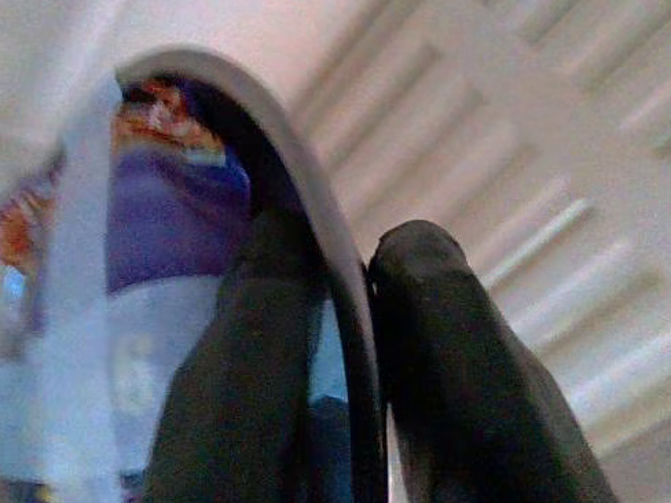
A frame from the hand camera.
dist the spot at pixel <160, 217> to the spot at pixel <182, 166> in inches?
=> 0.5 in
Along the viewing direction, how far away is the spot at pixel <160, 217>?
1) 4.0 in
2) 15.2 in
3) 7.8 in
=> 1) 4.0 in
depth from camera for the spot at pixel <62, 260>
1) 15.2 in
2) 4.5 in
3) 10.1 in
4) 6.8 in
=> 2) 4.5 in
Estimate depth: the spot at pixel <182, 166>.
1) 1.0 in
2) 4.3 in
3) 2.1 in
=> 2) 4.3 in
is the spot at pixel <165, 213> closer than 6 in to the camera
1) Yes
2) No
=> 1) Yes
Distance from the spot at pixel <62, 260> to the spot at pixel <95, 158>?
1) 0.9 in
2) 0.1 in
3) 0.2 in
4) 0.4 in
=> 1) 0.9 in
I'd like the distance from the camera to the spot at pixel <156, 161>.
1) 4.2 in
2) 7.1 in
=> 1) 4.2 in
